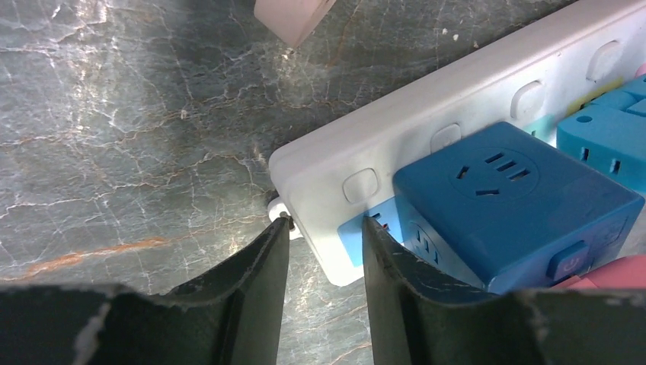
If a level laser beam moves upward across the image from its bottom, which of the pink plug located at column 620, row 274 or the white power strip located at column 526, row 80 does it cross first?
the pink plug
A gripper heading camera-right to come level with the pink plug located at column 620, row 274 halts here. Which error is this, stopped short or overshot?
stopped short
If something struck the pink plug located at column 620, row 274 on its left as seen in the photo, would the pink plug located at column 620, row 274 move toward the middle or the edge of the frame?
the edge
